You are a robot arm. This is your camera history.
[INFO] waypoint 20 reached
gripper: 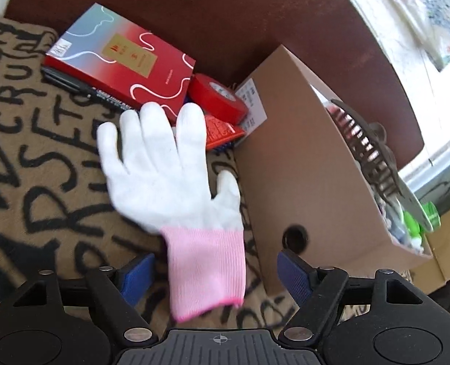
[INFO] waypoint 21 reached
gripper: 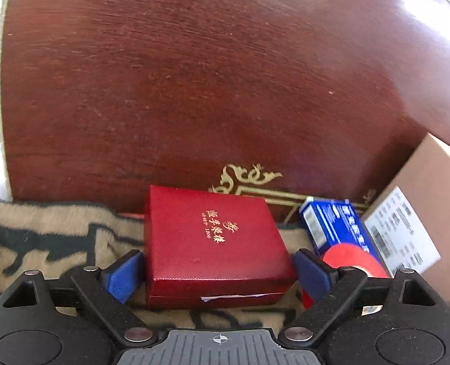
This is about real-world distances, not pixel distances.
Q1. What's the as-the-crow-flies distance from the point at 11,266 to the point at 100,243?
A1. About 2.2 inches apart.

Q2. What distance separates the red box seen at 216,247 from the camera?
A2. Looks like 4.9 inches.

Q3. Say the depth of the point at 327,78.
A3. The point at 327,78 sits about 6.2 inches away.

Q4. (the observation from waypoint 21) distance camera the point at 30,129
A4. Roughly 5.2 inches from the viewpoint.

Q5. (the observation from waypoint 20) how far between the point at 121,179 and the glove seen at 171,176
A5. Around 1.4 inches.

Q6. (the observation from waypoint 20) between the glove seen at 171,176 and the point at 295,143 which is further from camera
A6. the point at 295,143

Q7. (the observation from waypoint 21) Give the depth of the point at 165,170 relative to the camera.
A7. It's roughly 7.0 inches from the lens.

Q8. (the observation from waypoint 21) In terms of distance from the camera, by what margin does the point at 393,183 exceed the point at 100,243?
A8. About 3.1 inches further away.

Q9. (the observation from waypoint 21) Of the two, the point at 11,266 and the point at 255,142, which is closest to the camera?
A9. Closer: the point at 11,266

